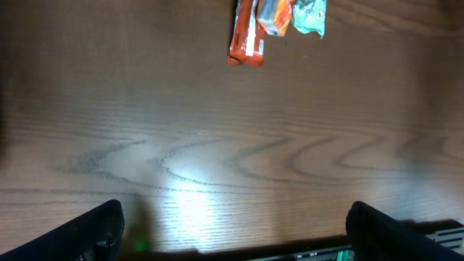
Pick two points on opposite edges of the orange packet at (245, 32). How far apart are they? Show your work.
Physical span ≈ 4.0 cm
Edge pixels: (233, 32), (264, 33)
Apparent span = sqrt((264 - 233)^2 + (33 - 32)^2) = 31 px
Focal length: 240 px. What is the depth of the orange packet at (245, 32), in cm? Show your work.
Depth = focal length * physical span / apparent span = 240 * 4.0 / 31 = 31.0 cm
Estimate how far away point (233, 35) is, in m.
0.307
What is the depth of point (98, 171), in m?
0.325
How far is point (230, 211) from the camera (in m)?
0.390
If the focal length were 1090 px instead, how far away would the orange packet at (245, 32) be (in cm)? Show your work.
Depth = focal length * physical span / apparent span = 1090 * 4.0 / 31 = 140.6 cm
